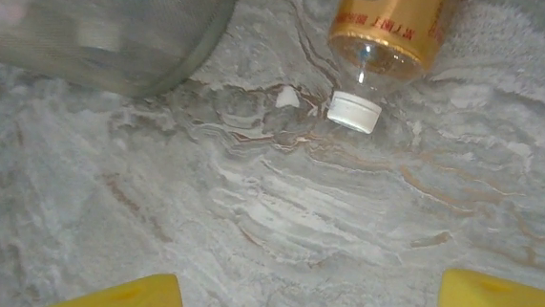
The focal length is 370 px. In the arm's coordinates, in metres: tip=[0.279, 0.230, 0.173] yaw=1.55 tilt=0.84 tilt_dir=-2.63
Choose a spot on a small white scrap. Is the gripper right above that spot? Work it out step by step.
Small white scrap: pixel (286, 97)
Spot straight below the gripper: (435, 261)
Offset right in the picture ≈ -0.101 m
Offset up in the picture ≈ 0.124 m
Picture right, in the arm's axes = (cos(yaw), sin(yaw)) = (cos(1.55), sin(1.55)) = (0.021, 1.000)
Picture up, in the arm's axes = (-sin(yaw), cos(yaw)) = (-1.000, 0.021)
Move = offset right · picture right + offset up · picture up = -0.101 · (0.021, 1.000) + 0.124 · (-1.000, 0.021) = (-0.126, -0.098) m
Goal = tip + move = (0.279, 0.230) + (-0.126, -0.098) = (0.153, 0.132) m
Length of the move = √((-0.126)² + (-0.098)²) = 0.160 m
Lined up (within 0.02 m)? 0.160 ≥ 0.02, so no
